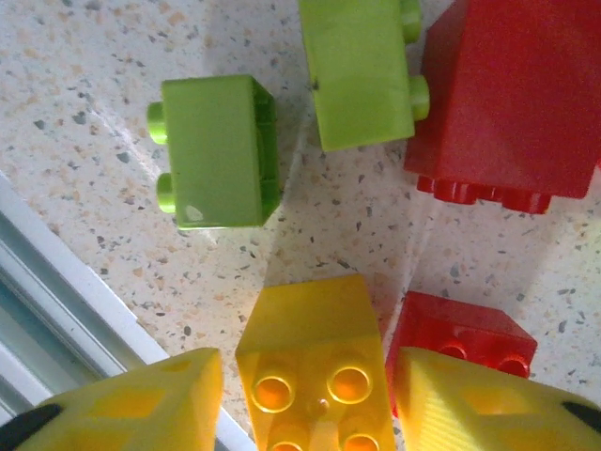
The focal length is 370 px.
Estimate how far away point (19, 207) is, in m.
0.11
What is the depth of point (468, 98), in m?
0.07
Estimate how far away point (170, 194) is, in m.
0.08
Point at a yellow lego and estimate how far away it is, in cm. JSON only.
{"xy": [310, 362], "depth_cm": 7.8}
